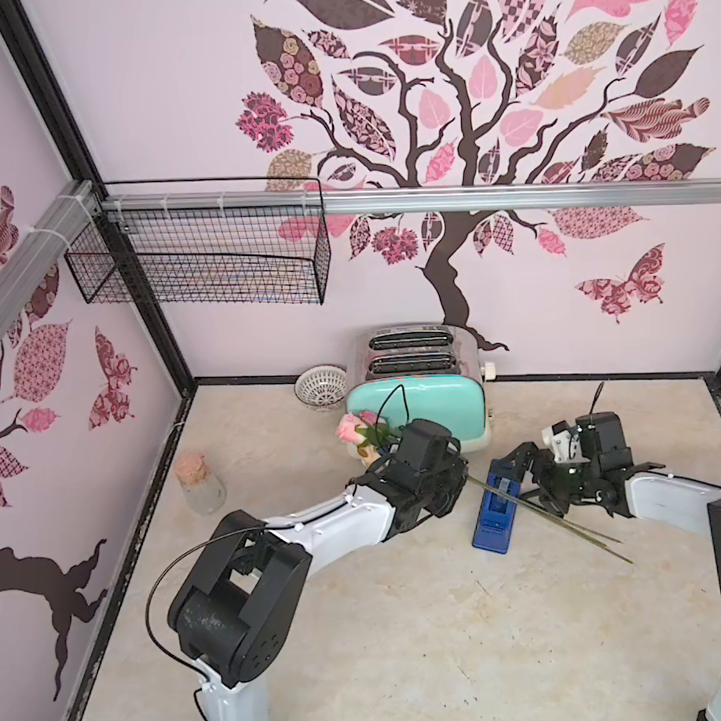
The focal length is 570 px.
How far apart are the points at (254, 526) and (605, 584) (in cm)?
63.6
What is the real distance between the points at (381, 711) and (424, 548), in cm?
26.5
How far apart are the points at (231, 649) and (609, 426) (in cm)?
56.2
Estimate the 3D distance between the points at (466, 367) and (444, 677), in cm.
51.3
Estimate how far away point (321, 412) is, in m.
1.141
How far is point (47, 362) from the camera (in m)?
0.835
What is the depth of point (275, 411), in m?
1.190
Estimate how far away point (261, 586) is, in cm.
49.5
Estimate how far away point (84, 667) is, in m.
0.904
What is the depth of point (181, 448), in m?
1.126
